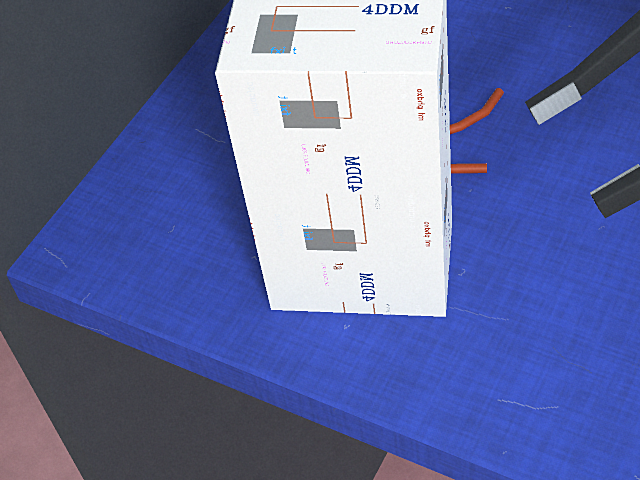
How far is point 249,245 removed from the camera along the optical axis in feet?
2.247

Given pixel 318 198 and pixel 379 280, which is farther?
pixel 379 280

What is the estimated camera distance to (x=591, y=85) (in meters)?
0.586

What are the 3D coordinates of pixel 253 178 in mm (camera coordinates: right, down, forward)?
(-32, -30, 566)

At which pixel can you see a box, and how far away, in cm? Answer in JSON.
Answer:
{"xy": [343, 150], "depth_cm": 54.3}

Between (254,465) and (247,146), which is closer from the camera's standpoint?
(247,146)

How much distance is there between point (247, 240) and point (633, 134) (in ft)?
0.796

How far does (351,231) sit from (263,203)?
0.047 m

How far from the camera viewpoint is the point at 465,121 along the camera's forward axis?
2.368ft

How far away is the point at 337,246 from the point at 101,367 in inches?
11.51

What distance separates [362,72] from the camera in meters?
0.503

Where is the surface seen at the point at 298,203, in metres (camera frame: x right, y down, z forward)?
(-0.011, -0.018, 0.577)

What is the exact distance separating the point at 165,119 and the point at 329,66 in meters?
0.273

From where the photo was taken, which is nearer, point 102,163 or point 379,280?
point 379,280

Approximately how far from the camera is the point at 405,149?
21.15 inches

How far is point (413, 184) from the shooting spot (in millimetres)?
555

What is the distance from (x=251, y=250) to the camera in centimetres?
68.2

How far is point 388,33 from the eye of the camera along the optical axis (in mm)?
517
